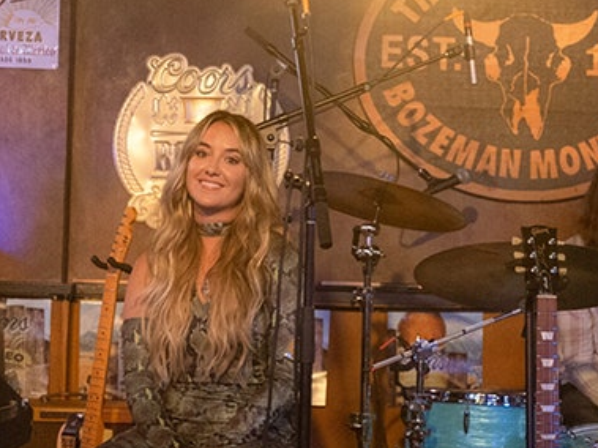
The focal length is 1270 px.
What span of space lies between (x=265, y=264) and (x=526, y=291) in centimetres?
80

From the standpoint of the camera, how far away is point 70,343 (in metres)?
5.66

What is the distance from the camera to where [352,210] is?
4.94 metres

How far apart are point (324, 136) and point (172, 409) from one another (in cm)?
226

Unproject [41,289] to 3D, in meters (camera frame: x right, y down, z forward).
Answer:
(-1.13, 0.29, 5.65)

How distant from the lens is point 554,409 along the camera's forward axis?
367 cm

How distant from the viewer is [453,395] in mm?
4341

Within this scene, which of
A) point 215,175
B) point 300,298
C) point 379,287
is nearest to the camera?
point 300,298

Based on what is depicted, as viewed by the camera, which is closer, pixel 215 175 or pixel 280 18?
pixel 215 175

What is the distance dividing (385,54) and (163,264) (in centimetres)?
225

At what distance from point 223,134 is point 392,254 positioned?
1998mm

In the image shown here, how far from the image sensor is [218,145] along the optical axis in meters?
3.93

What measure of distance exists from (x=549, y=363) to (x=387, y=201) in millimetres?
1224

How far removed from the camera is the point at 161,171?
19.1 feet

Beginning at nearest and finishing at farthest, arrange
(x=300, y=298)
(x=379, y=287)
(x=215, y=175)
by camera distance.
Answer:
(x=300, y=298), (x=215, y=175), (x=379, y=287)

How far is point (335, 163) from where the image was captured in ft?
19.1

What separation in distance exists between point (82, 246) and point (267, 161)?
1958 mm

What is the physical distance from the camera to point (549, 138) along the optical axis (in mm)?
5815

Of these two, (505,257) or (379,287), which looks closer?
(505,257)

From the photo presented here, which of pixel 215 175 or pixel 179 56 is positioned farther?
pixel 179 56

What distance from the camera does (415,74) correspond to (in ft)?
19.1

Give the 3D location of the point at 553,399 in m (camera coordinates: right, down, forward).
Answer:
(0.75, 0.52, 3.68)

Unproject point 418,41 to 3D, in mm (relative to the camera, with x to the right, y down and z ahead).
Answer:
(554, -830, 5857)
